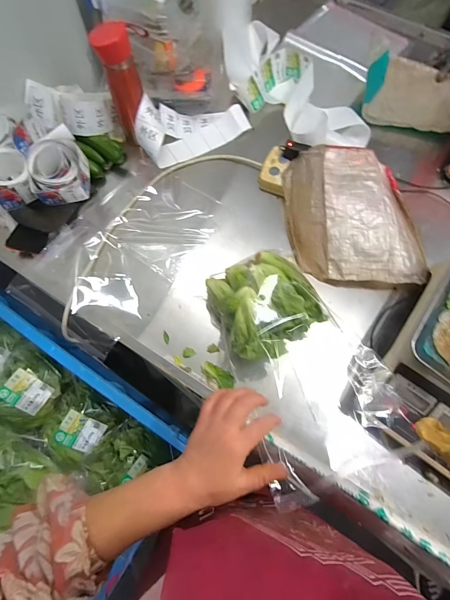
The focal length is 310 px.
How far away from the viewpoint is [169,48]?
0.636 metres

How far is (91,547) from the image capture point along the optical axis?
0.929ft

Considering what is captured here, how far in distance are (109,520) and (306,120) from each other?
750mm

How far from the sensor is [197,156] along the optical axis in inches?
26.40

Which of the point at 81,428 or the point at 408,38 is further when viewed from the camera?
the point at 408,38

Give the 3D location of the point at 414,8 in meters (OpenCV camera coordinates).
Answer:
(0.771, -1.189, 1.259)

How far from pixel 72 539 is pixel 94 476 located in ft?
1.017

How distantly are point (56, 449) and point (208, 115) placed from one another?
764 mm

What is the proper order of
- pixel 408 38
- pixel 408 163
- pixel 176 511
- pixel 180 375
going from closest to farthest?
pixel 176 511, pixel 180 375, pixel 408 163, pixel 408 38

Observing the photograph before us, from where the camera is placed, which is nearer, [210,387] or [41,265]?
[210,387]

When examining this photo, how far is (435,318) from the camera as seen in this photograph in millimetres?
455

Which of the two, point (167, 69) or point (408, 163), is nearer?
point (167, 69)

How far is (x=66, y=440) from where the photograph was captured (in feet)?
1.862

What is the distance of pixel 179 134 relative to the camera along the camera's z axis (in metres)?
0.700

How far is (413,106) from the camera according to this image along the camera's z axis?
722mm

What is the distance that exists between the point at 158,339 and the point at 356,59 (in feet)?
2.601

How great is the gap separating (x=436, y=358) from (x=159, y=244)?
0.508 meters

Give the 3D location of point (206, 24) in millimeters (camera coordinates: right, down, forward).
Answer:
(-42, -622, 698)

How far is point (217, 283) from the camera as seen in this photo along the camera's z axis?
52.0 centimetres

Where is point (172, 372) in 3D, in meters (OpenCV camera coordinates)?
(-0.087, 0.121, 0.511)

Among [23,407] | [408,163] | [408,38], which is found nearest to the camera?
[23,407]

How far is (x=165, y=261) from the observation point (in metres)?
0.607

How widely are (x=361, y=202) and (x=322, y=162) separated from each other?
4.23 inches
